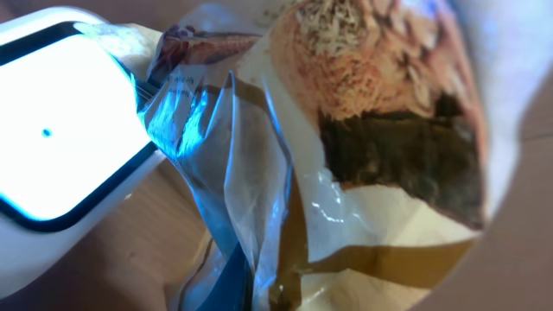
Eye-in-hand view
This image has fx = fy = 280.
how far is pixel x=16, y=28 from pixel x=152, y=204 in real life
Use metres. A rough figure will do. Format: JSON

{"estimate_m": 0.16}

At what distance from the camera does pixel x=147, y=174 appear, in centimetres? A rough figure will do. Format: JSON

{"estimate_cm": 15}

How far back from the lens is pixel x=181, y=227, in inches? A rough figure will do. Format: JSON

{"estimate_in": 10}

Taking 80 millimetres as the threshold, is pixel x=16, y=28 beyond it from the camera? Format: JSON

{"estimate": true}

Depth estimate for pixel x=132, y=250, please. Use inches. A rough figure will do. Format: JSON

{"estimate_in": 8}

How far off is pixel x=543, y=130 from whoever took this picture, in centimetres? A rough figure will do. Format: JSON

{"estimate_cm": 17}

